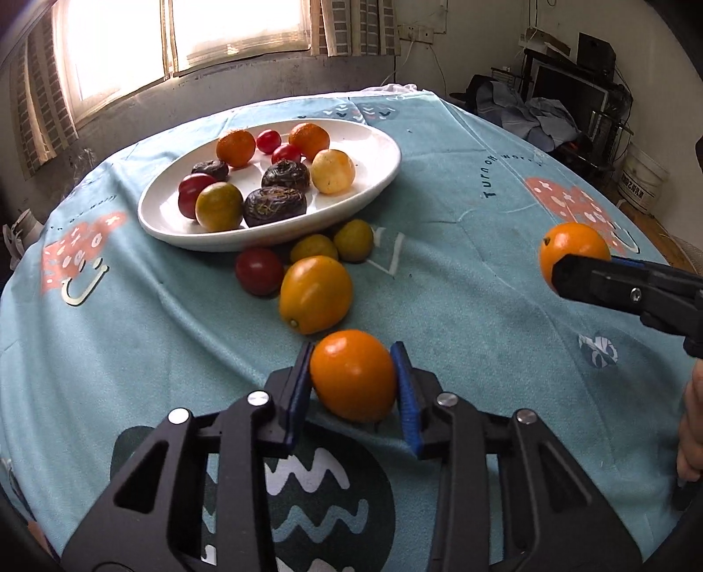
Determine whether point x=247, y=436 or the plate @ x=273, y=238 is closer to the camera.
Point x=247, y=436 is closer to the camera.
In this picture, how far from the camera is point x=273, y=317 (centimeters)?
Estimated at 14.9 cm.
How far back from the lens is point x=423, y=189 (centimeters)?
Close to 23.3 cm.
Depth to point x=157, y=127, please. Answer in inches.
Maybe 28.7 in.
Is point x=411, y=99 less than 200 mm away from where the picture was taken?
no
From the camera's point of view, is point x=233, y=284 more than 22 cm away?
no
